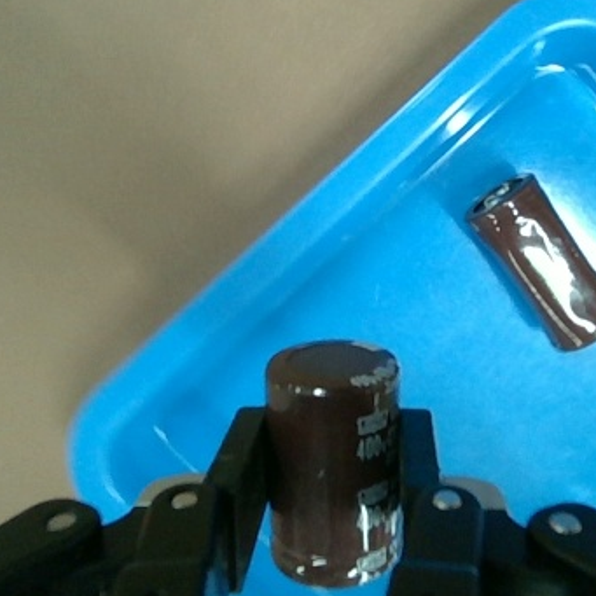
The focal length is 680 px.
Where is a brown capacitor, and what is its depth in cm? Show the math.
Position in the image: (331, 390)
Endpoints: (332, 341), (332, 586)
Size in pixels = 586 - 341 = 245 px
Actual size ≈ 5.0 cm
Distance = focal length * actual size / size in pixels = 680 * 5.0 / 245 = 13.9 cm
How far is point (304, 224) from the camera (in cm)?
22.6
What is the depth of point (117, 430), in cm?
23.7
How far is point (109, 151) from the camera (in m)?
0.255
